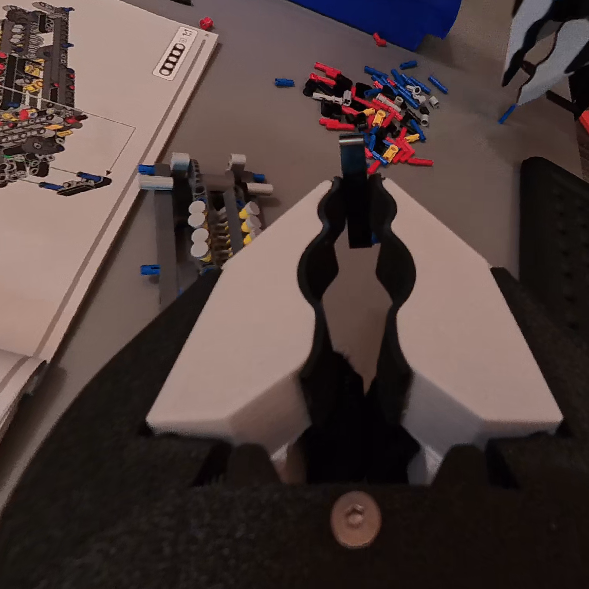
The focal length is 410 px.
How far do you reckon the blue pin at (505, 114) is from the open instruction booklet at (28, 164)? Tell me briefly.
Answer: The blue pin at (505, 114) and the open instruction booklet at (28, 164) are 15.7in apart.
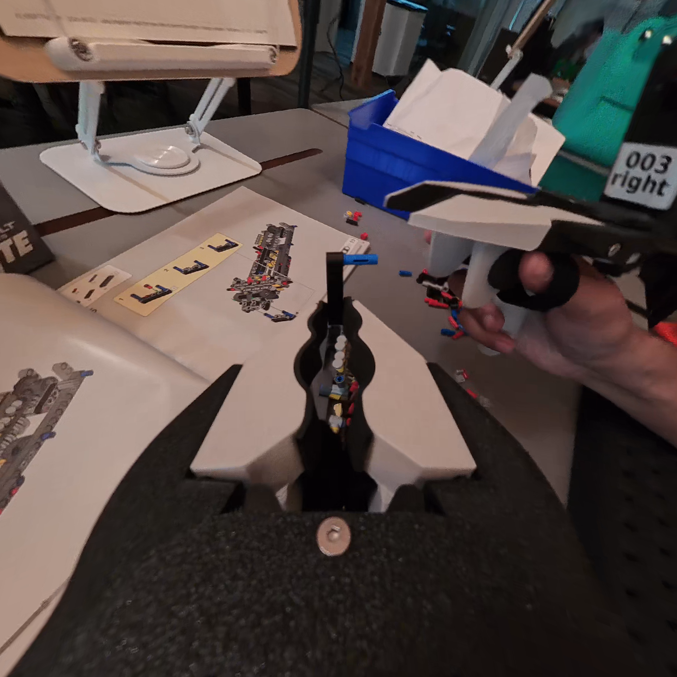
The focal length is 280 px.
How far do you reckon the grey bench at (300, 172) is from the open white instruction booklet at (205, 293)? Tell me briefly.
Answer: The grey bench at (300, 172) and the open white instruction booklet at (205, 293) are 12.0in apart.
